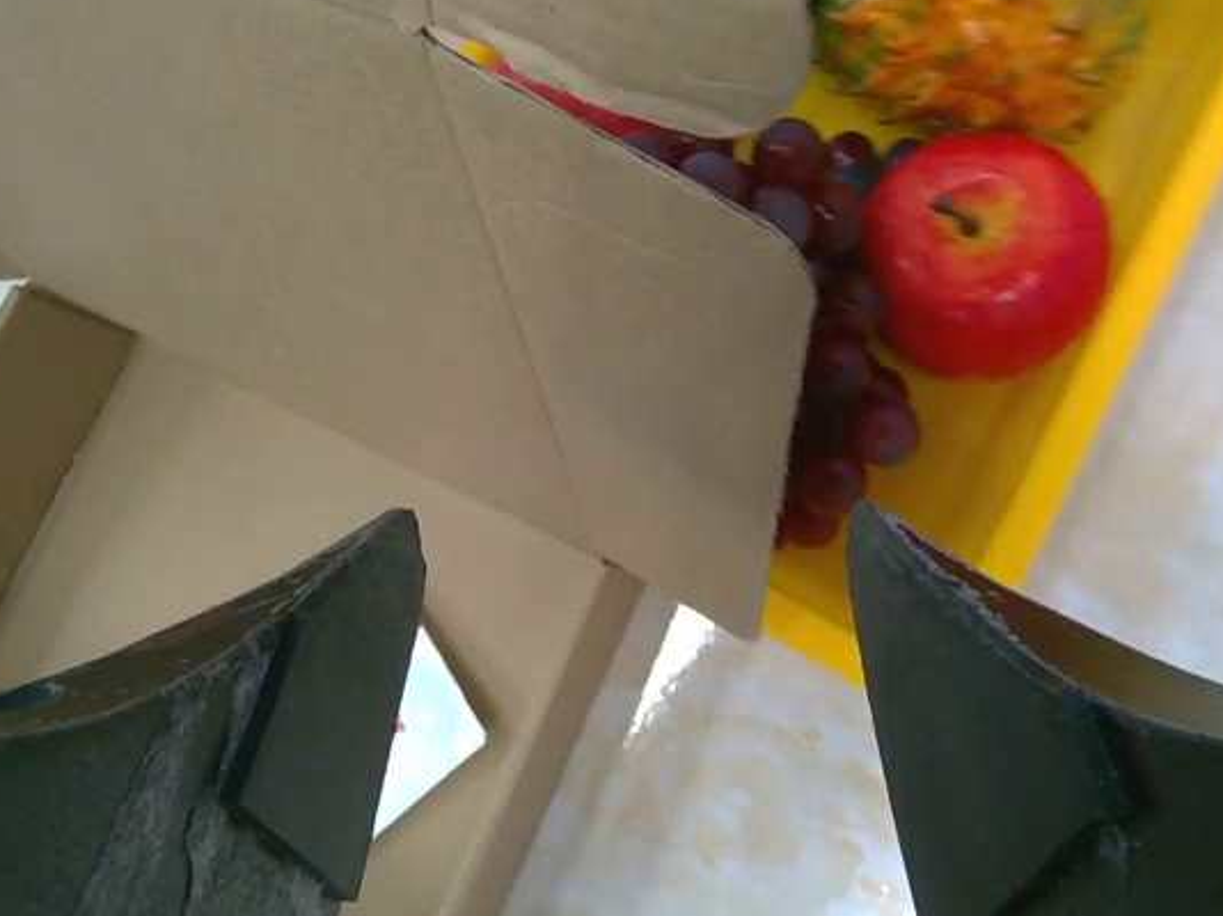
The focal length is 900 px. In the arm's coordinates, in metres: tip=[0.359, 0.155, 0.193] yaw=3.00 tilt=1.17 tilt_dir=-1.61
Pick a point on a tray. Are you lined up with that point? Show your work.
Tray: pixel (1146, 156)
Going straight down, the gripper lands at: (750, 608)
Gap right in the image: about 0.137 m
Gap up in the image: about 0.140 m
Image right, in the arm's axes = (cos(yaw), sin(yaw)) = (cos(3.00), sin(3.00)) = (-0.990, 0.141)
Image up, in the arm's axes = (-sin(yaw), cos(yaw)) = (-0.141, -0.990)
Move = gap right * image right + gap up * image up = 0.137 * (-0.990, 0.141) + 0.140 * (-0.141, -0.990) = (-0.155, -0.119) m
New position = tip + move = (0.359, 0.155) + (-0.155, -0.119) = (0.204, 0.036) m
Distance to move = sqrt((-0.155)^2 + (-0.119)^2) = 0.195 m
Lined up (within 0.02 m)? 0.195 >= 0.02, so no
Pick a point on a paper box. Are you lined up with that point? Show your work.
Paper box: pixel (413, 369)
Going straight down, the gripper lands at: (750, 608)
Gap right in the image: about -0.070 m
Gap up in the image: about 0.051 m
Image right, in the arm's axes = (cos(yaw), sin(yaw)) = (cos(3.00), sin(3.00)) = (-0.990, 0.141)
Image up, in the arm's axes = (-sin(yaw), cos(yaw)) = (-0.141, -0.990)
Move = gap right * image right + gap up * image up = -0.070 * (-0.990, 0.141) + 0.051 * (-0.141, -0.990) = (0.062, -0.060) m
New position = tip + move = (0.359, 0.155) + (0.062, -0.060) = (0.421, 0.095) m
Distance to move = sqrt(0.062^2 + (-0.060)^2) = 0.086 m
Lined up (within 0.02 m)? 0.086 >= 0.02, so no
